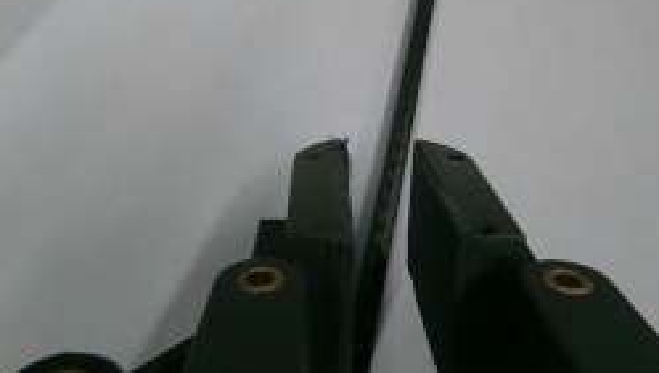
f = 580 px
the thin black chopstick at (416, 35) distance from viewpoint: 5.8 in
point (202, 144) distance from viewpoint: 5.1 in
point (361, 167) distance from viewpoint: 5.1 in
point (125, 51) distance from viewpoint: 5.4 in
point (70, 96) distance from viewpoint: 5.1 in
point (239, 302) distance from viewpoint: 2.6 in
